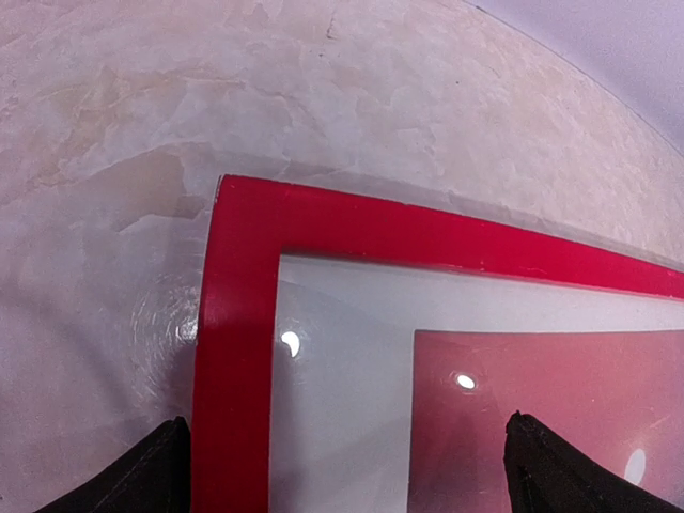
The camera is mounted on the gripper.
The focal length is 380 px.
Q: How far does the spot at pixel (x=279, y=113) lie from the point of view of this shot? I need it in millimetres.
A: roughly 139 millimetres
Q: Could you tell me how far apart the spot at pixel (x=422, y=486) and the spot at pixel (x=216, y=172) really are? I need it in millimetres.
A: roughly 134 millimetres
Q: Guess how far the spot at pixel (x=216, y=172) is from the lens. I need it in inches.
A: roughly 4.9 inches
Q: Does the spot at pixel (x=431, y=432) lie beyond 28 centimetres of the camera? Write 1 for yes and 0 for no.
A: 0
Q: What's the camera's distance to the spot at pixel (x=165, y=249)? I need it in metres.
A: roughly 0.112 metres
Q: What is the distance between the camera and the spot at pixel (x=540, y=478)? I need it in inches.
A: roughly 2.9 inches
